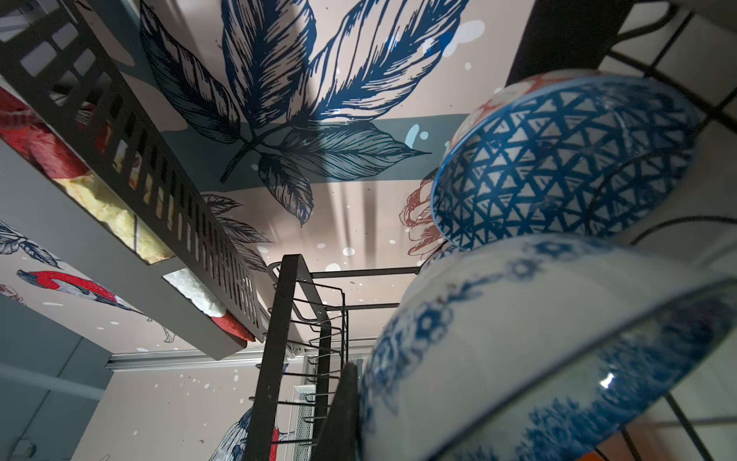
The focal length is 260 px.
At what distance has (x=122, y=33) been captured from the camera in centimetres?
23.6

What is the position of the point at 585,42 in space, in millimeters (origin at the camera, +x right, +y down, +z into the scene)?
(118, -93, 139)

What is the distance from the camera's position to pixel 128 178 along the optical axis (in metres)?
0.177

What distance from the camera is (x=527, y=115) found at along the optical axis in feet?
0.507

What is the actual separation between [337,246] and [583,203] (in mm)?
358

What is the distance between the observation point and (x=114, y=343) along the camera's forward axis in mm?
722

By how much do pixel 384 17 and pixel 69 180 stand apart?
253mm

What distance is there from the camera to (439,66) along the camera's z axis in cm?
25.8

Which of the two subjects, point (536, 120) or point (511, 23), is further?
point (511, 23)

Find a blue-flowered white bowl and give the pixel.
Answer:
[518, 339]

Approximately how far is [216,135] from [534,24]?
32.1cm

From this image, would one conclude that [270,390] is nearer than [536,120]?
No

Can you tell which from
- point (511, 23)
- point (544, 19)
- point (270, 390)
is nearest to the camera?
point (544, 19)

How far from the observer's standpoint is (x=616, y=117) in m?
0.134

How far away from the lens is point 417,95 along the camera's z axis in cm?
27.9

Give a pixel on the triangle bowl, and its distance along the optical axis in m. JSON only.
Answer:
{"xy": [558, 159], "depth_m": 0.166}

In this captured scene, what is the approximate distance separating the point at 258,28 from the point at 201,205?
0.614ft

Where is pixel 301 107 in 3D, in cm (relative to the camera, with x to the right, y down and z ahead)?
(-7.3, -12.4, 28.8)

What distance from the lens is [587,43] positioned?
0.139 m
